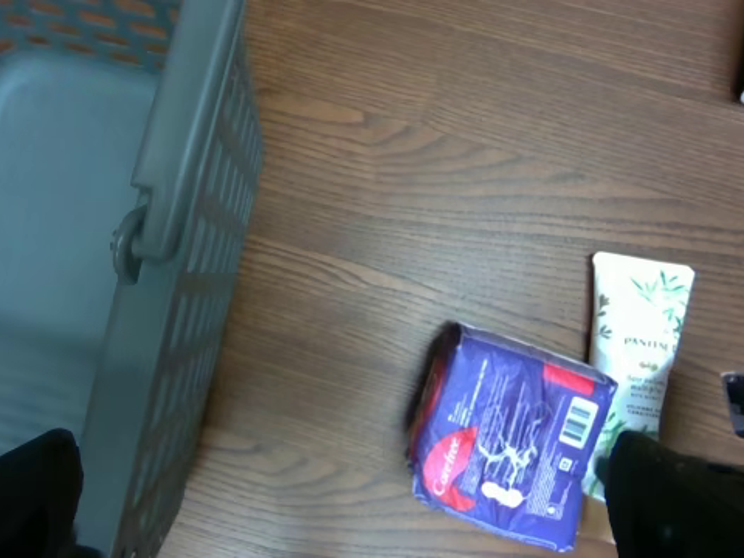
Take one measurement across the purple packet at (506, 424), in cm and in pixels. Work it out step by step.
True size ~ 13.1 cm
Opposite edges: (475, 523), (532, 346)
Size in pixels = sqrt((532 - 475)**2 + (523 - 346)**2) = 186 px
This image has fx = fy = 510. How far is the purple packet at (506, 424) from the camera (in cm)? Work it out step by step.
Depth = focal length * true size / size in pixels = 510 * 13.1 / 186 = 35.9 cm
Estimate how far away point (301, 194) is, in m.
0.418
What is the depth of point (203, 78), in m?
0.135
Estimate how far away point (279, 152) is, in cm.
42.0
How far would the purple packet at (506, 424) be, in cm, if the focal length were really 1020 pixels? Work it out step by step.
Depth = focal length * true size / size in pixels = 1020 * 13.1 / 186 = 71.8 cm
